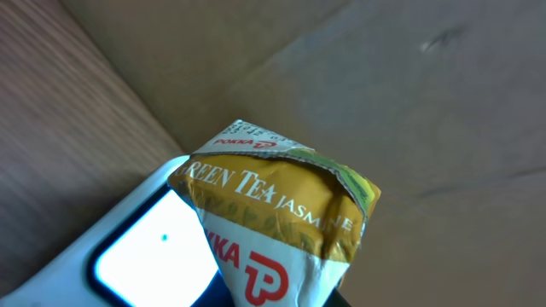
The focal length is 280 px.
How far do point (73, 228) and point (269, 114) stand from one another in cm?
16.3

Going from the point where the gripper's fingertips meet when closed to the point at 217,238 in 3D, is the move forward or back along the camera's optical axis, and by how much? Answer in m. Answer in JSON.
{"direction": "back", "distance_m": 0.028}

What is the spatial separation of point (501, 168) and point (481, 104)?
4.6 cm

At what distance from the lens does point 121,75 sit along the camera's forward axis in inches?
10.07

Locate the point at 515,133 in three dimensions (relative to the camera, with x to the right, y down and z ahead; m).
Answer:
(0.141, -0.011, 0.158)

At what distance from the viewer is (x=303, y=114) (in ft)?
0.69

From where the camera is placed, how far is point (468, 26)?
14.1 cm

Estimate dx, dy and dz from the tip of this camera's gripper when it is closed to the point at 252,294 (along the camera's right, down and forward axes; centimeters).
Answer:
(-0.4, -0.4, -3.5)

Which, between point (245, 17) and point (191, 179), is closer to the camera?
point (191, 179)

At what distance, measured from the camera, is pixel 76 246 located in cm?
13.8

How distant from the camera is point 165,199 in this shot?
0.537 feet

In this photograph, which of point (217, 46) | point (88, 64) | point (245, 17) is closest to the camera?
point (245, 17)

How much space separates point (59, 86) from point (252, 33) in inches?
6.23

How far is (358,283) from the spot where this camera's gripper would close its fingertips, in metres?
0.24

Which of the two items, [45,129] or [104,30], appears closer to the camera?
[45,129]

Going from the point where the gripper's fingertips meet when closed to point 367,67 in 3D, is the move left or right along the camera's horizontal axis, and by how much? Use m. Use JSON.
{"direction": "right", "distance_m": 0.061}

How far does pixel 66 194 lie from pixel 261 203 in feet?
0.64

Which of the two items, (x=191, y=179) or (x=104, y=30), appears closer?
(x=191, y=179)

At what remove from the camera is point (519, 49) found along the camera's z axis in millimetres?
137

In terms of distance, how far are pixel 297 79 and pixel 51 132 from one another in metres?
0.18

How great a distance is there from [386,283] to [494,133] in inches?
7.19

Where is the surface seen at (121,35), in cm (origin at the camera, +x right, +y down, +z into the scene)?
(-13.2, -10.3, 24.3)

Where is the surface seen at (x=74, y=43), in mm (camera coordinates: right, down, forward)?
(-168, -94, 235)

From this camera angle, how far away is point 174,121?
0.896ft

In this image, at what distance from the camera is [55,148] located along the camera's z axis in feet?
0.66

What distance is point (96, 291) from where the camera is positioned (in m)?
0.14

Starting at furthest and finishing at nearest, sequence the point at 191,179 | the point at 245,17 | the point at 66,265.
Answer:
the point at 245,17 → the point at 66,265 → the point at 191,179
